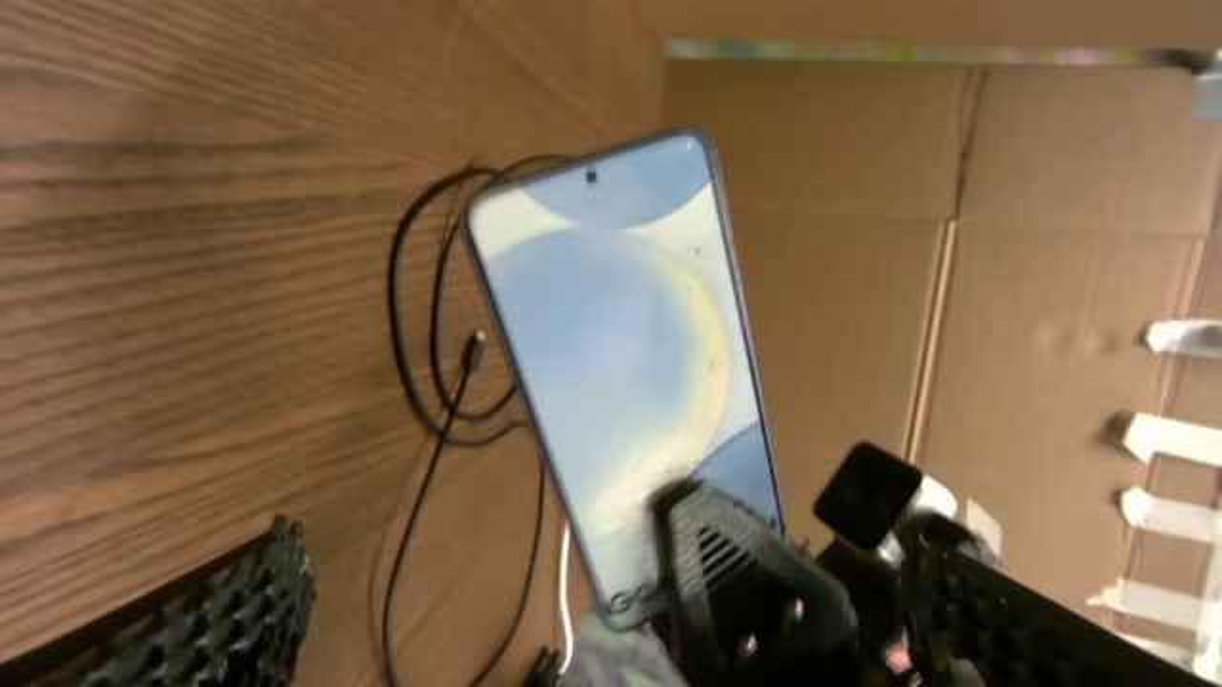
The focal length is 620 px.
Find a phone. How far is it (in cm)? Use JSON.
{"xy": [600, 245], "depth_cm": 17.5}
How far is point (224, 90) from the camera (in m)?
0.223
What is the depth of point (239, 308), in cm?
24.1
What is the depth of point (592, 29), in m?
0.598
